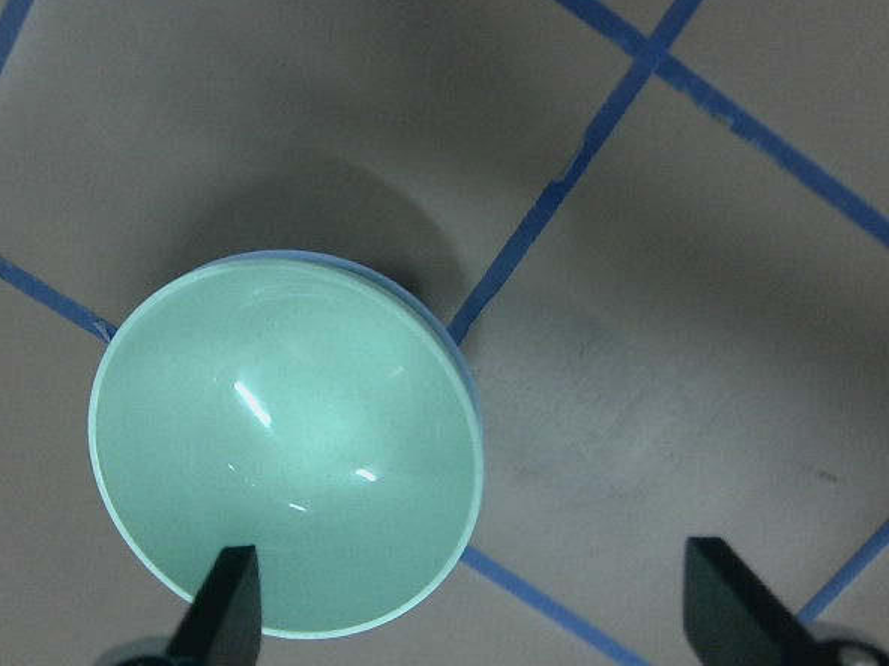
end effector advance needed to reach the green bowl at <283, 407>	169 mm
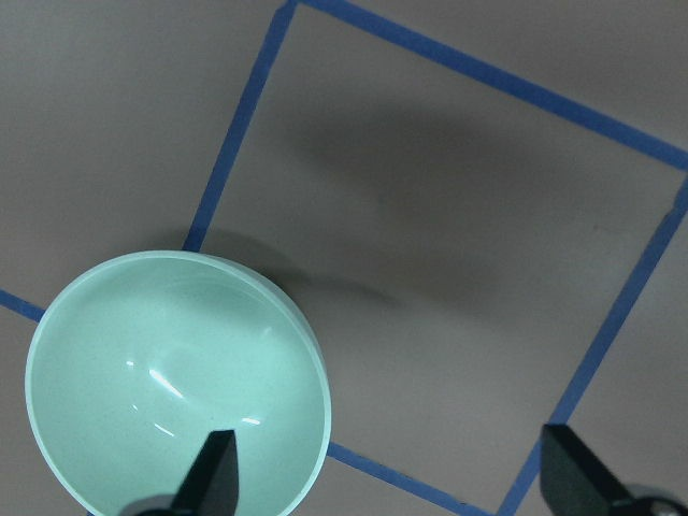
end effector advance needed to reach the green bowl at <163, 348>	125 mm
